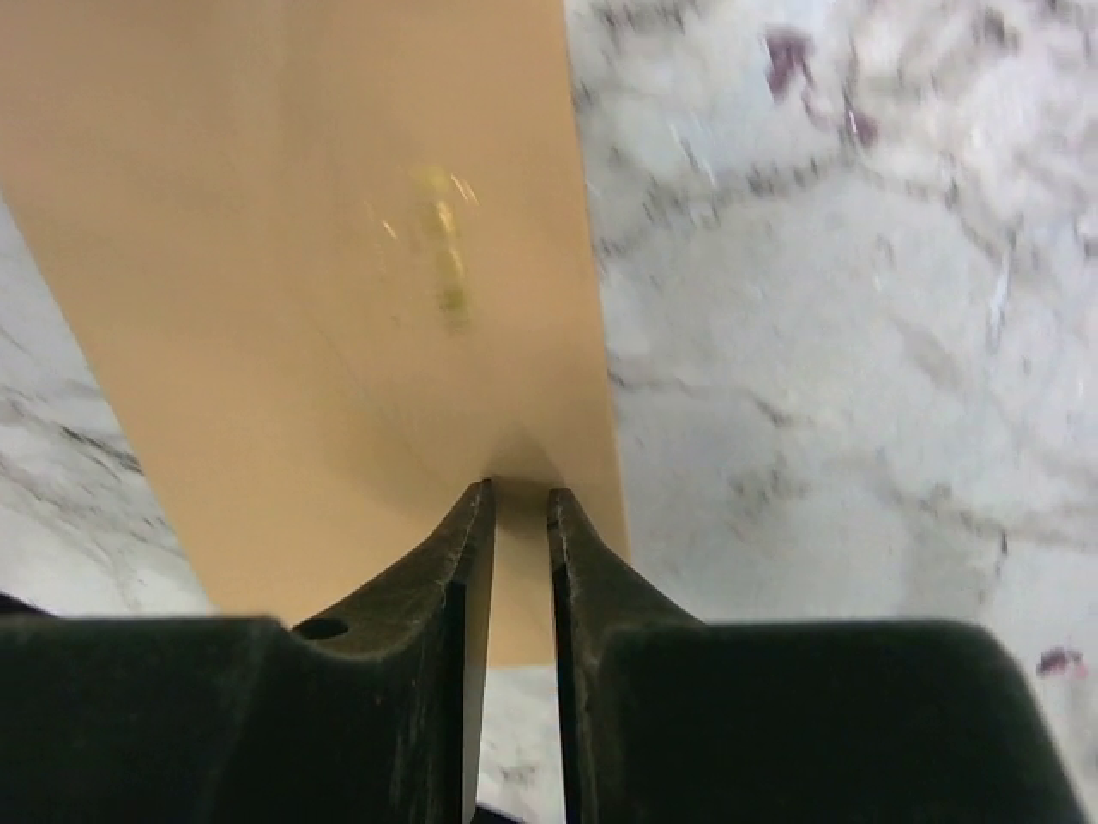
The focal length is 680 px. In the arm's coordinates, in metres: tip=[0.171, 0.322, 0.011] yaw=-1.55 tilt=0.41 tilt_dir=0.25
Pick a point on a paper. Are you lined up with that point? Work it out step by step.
Paper: pixel (311, 258)
Spot straight below the gripper: (528, 501)
Error right in the picture ≈ -0.039 m
Error up in the picture ≈ 0.056 m
Picture right, in the arm's axes = (cos(yaw), sin(yaw)) = (cos(-1.55), sin(-1.55)) = (0.021, -1.000)
Picture up, in the arm's axes = (-sin(yaw), cos(yaw)) = (1.000, 0.021)
Move = error right × picture right + error up × picture up = -0.039 × (0.021, -1.000) + 0.056 × (1.000, 0.021) = (0.055, 0.040) m
New position = tip + move = (0.171, 0.322) + (0.055, 0.040) = (0.226, 0.362) m
Distance to move = √(0.055² + 0.040²) = 0.068 m
Lined up (within 0.02 m)? 0.068 ≥ 0.02, so no
